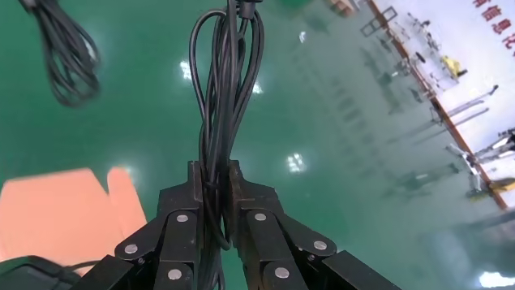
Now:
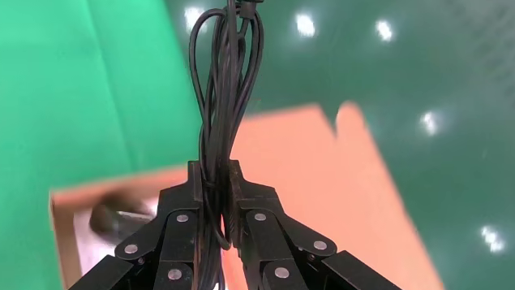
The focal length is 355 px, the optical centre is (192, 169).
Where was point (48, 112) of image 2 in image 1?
out of view
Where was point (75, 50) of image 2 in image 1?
out of view
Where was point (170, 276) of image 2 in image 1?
on the gripper
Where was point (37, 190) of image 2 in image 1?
out of view
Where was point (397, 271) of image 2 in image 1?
out of view
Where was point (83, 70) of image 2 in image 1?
out of view
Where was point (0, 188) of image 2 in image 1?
out of view
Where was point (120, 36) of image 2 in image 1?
out of view
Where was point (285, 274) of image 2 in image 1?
on the gripper
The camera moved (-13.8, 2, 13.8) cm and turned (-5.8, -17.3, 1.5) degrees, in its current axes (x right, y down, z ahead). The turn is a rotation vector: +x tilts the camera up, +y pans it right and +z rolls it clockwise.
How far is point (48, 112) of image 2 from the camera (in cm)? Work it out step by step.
Same point in image 1: out of view, so can't triangulate
Estimated depth ~ 36.9 cm
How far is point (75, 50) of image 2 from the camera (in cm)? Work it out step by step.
Same point in image 1: out of view, so can't triangulate
Estimated depth ~ 40.6 cm
